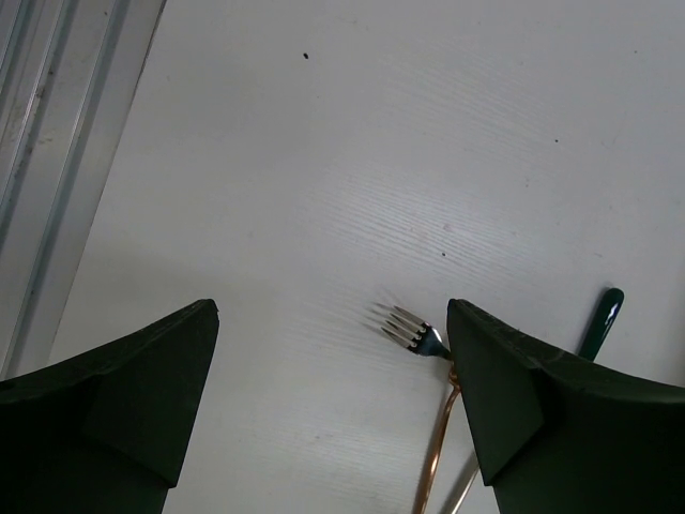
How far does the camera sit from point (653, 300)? 0.389 meters
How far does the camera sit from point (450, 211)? 0.337 meters
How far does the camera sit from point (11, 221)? 0.281 meters
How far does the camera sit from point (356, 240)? 0.322 meters
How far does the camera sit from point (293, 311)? 0.314 meters
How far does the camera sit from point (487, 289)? 0.349 meters
